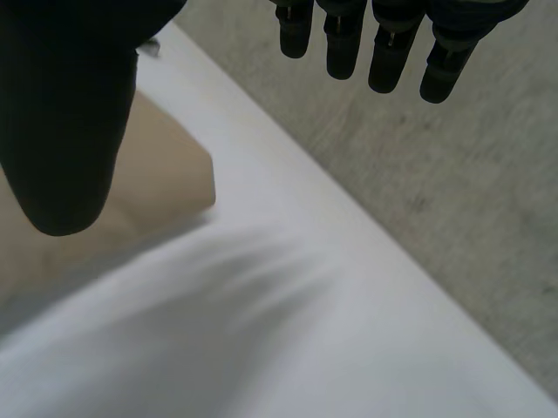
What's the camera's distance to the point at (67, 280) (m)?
Approximately 0.190 m.
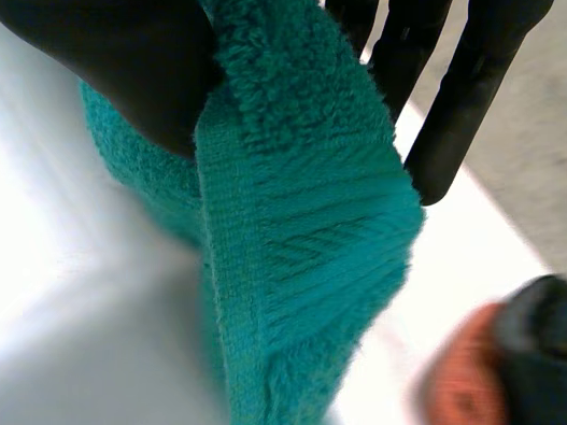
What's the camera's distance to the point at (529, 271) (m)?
Approximately 0.559 m.
